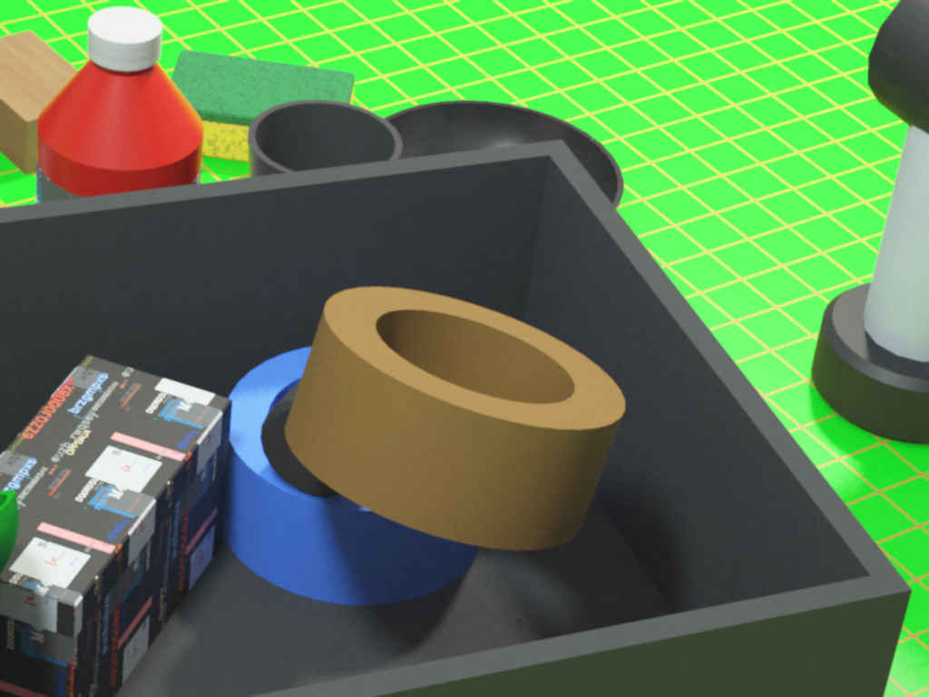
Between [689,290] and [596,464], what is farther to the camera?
[689,290]

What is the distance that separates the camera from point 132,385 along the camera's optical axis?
1059 millimetres

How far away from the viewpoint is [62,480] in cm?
100.7

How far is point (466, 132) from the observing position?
134.3 cm

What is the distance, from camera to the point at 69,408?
104.2 cm

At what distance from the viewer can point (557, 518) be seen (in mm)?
968

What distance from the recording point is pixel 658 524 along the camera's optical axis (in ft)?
3.611

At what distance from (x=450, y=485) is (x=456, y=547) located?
0.149 m

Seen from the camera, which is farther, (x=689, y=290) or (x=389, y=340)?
(x=689, y=290)

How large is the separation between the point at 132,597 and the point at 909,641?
317mm

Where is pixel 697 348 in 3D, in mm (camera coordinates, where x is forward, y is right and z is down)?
(1046, 89, 0)

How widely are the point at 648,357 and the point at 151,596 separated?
0.716ft

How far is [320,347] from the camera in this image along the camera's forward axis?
97.1 cm

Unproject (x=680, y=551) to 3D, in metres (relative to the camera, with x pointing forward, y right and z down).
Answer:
(1.084, 0.086, 0.080)

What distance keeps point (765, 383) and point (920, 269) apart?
0.098 meters

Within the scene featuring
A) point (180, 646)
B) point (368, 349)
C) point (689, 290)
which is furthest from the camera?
point (689, 290)

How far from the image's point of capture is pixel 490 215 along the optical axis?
1.156 meters

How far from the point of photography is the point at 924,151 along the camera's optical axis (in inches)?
45.49

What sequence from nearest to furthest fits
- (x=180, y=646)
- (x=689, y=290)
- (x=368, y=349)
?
(x=368, y=349) → (x=180, y=646) → (x=689, y=290)

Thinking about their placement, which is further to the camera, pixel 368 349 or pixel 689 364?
pixel 689 364

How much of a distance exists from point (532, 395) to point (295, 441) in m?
0.098

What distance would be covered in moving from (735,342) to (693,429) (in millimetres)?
211

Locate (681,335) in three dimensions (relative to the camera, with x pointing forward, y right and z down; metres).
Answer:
(1.057, 0.084, -0.005)
